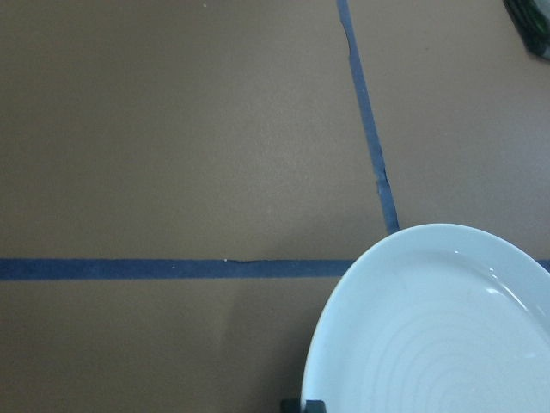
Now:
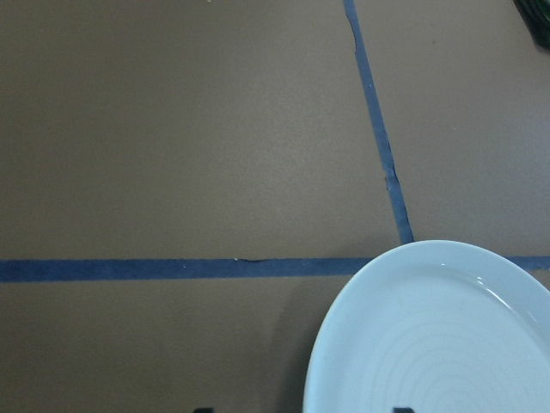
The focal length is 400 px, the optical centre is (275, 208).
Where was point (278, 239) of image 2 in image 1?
[267, 241]
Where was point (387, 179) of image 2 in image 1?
[377, 183]
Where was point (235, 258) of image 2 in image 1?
[225, 259]
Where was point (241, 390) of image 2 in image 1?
[228, 390]
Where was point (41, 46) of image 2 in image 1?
[36, 46]
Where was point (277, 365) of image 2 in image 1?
[264, 366]
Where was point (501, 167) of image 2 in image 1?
[492, 173]
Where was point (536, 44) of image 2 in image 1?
[528, 51]
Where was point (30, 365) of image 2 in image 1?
[16, 362]
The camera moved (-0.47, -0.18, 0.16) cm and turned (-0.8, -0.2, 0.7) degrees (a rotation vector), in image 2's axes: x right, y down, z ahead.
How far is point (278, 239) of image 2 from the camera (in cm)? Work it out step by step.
In image 1: (267, 241)
Lens distortion: small
Without the rotation = (267, 241) rotated by (0.8, 0.2, -0.7) degrees = (269, 235)
Disparity in x = 269 - 278 = -9 px, too small to triangulate
Depth by eye: about 21.5 cm
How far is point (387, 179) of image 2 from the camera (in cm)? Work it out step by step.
In image 1: (377, 183)
Lens distortion: small
Without the rotation = (377, 183) rotated by (0.8, 0.2, -0.7) degrees = (378, 176)
Disparity in x = 378 - 387 = -9 px, too small to triangulate
Depth by eye: about 25.4 cm
